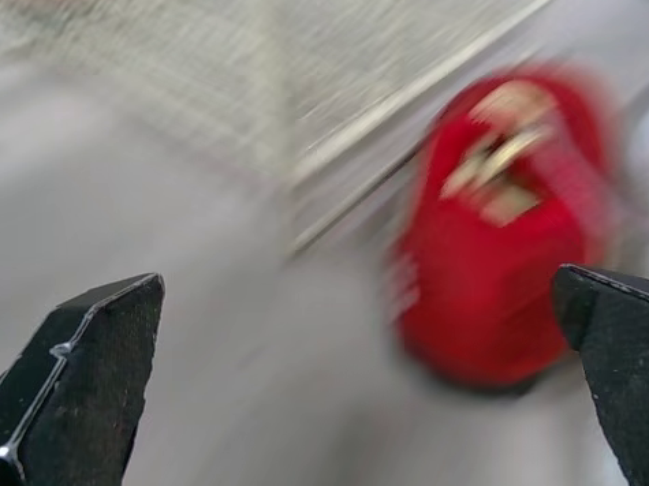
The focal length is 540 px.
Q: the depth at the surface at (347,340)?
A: 0.177 m
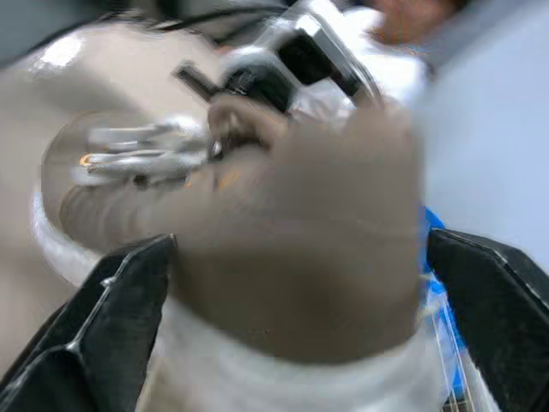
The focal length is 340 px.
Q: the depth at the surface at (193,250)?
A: 0.094 m
